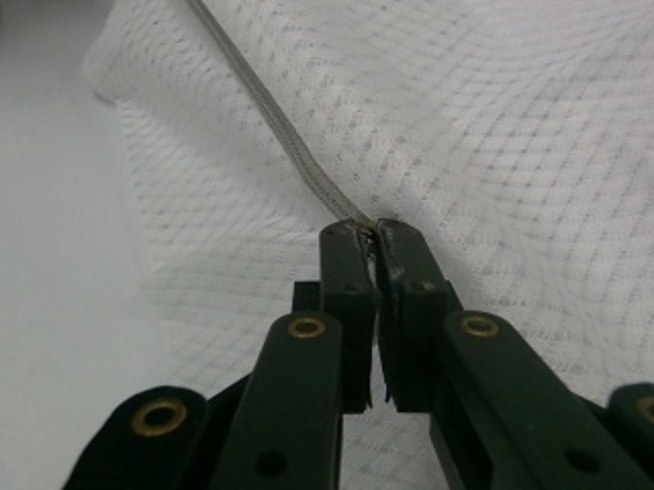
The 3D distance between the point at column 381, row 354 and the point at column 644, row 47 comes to 13.0 cm.
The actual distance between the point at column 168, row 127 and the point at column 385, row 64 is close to 9.6 cm.
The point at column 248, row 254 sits 14.0 cm from the camera.
